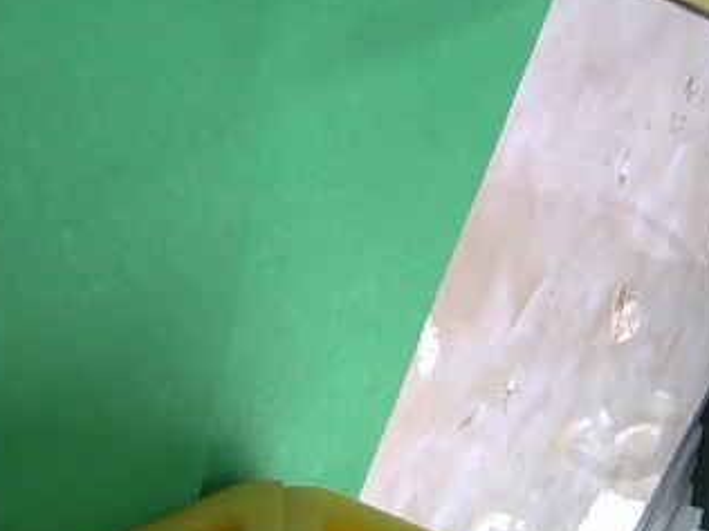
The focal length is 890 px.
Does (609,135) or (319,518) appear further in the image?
(609,135)

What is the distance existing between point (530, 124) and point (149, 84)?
0.084m

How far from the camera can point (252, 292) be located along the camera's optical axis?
8.7cm

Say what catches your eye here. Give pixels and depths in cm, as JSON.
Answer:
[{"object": "paper", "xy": [135, 113], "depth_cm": 6.6}]

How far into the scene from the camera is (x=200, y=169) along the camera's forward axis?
73 mm

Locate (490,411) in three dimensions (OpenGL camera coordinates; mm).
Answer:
(23, -25, -155)

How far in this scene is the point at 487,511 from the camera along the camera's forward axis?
166 mm

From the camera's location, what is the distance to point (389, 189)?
0.103 metres

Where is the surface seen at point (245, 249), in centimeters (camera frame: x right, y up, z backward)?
(-1.0, 0.2, -8.4)

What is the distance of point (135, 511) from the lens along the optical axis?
7.9 cm

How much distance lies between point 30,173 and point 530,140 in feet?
0.312

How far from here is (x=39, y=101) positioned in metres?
0.058

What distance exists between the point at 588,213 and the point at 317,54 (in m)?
0.102

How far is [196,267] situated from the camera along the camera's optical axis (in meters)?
0.076

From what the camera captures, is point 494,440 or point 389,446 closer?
point 389,446

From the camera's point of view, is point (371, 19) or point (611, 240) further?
point (611, 240)

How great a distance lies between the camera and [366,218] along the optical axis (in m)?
0.101

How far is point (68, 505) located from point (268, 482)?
0.96 inches
